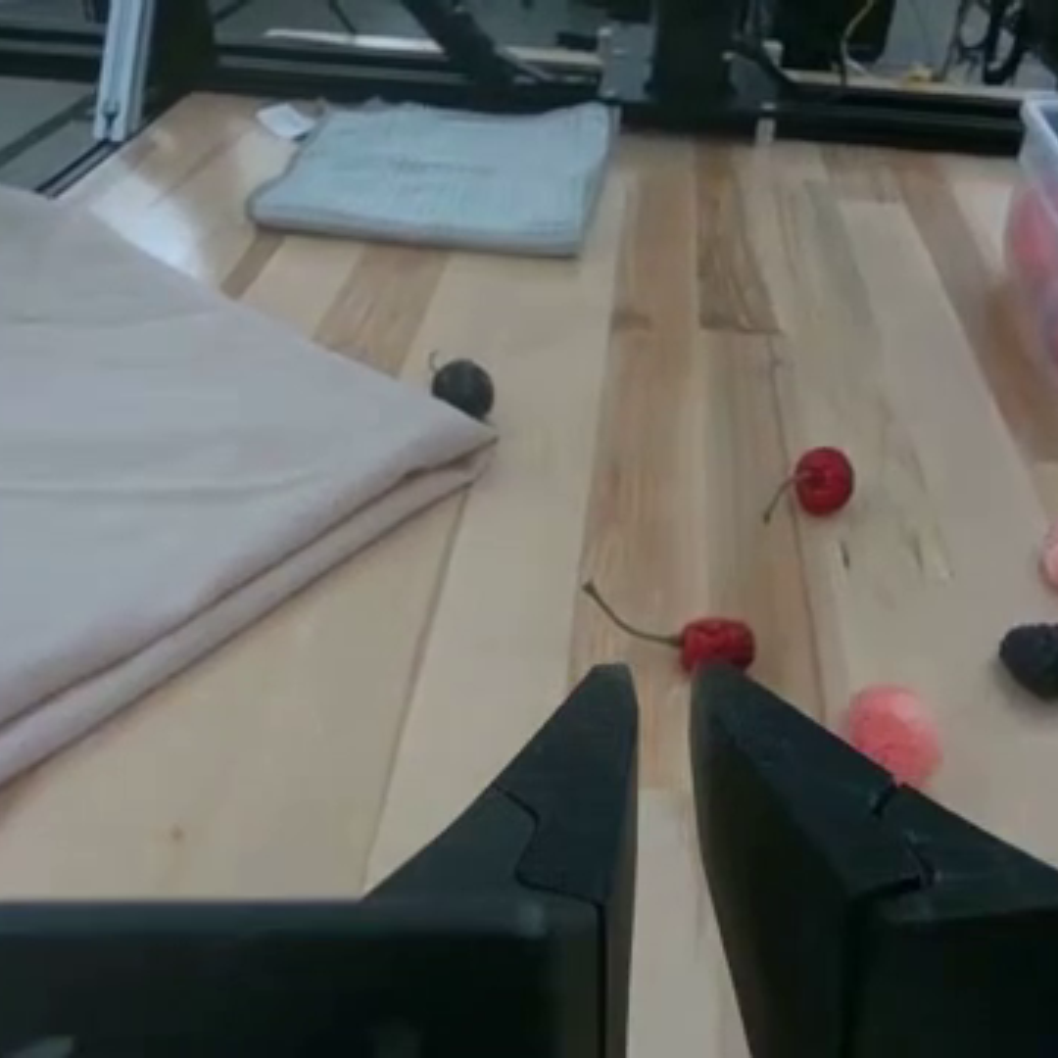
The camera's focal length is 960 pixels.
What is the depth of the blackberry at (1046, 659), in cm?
29.1
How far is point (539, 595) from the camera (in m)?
0.31
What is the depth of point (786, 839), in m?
0.07
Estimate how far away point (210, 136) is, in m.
0.61
